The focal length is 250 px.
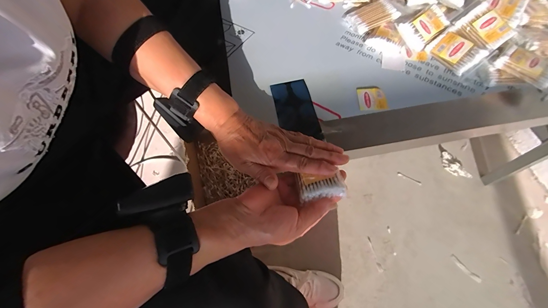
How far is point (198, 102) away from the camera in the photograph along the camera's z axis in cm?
30.4

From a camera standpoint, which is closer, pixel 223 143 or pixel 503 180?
pixel 223 143

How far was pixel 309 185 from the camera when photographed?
0.303 metres

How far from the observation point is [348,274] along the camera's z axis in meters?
0.689

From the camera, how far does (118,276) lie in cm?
19.6

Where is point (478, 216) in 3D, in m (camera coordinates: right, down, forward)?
(0.620, 0.191, 0.751)

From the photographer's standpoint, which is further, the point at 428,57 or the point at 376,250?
the point at 376,250

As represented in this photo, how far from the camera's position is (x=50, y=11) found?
188 mm

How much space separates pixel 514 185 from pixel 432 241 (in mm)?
335

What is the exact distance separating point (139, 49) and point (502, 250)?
0.989 metres

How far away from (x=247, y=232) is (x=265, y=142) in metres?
0.109

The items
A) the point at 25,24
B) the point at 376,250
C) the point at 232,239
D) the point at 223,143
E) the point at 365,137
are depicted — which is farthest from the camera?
the point at 376,250

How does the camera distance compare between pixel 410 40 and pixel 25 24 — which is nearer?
pixel 25 24

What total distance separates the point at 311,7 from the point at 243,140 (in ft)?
1.208

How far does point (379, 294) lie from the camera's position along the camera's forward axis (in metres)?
0.661

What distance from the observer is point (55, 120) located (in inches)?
8.05

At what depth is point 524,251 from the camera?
70.3cm

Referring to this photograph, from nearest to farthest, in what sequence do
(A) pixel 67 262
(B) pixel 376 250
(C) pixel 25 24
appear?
(C) pixel 25 24 < (A) pixel 67 262 < (B) pixel 376 250

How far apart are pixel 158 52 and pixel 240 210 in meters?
0.203

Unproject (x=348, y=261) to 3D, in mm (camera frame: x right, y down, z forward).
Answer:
(213, 307, 704)

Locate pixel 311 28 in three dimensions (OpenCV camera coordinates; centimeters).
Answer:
(7.3, -24.9, 48.9)

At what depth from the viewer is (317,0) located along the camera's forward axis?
51.3 cm

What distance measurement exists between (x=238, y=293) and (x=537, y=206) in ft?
3.196
